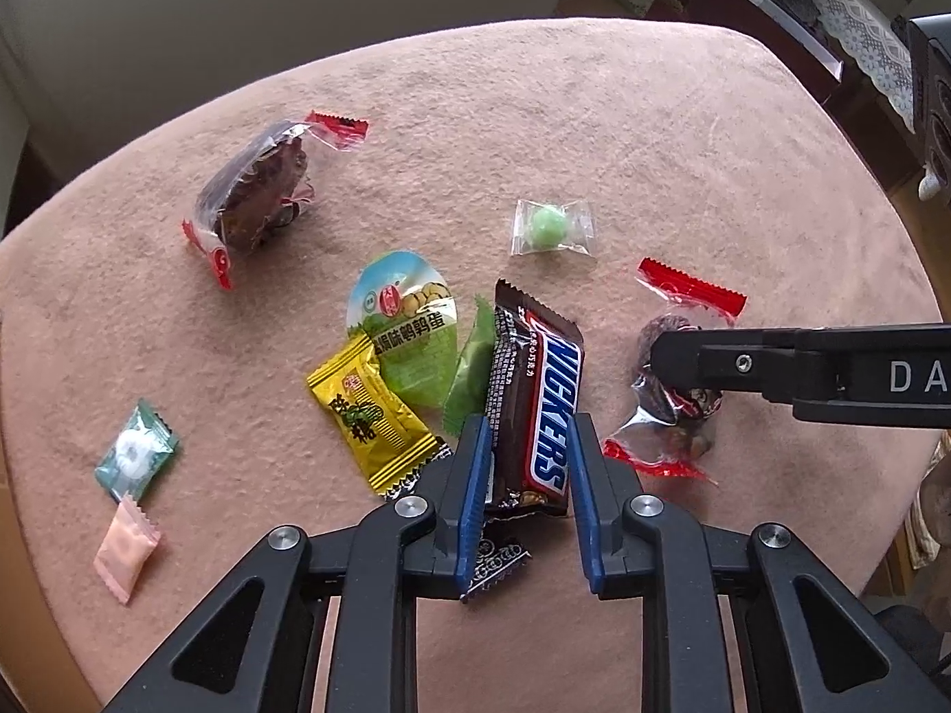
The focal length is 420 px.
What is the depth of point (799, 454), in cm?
16.6
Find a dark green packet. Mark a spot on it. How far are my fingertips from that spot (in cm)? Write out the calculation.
Where the fingertips would meet: pixel (528, 427), depth ≈ 13.1 cm
Dark green packet: pixel (466, 398), depth ≈ 12.7 cm
Ahead = object depth - fingertip depth = 12.7 - 13.1 = -0.4 cm
Right of the fingertips ≈ -1.9 cm
Down from the fingertips ≈ -1.0 cm
Total distance = √(ahead² + right² + down²) = √((-0.4)² + (-1.9)² + (-1.0)²) = 2.2 cm
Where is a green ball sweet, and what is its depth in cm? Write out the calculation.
Position in the image: (550, 221)
Edges: (547, 206), (547, 249)
Apparent size = 249 - 206 = 43 px
Physical size ≈ 1.7 cm
Depth = focal length · physical size / apparent size = 420 · 1.7 / 43 = 16.6 cm
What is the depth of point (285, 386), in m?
0.127
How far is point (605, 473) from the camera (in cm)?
9.1
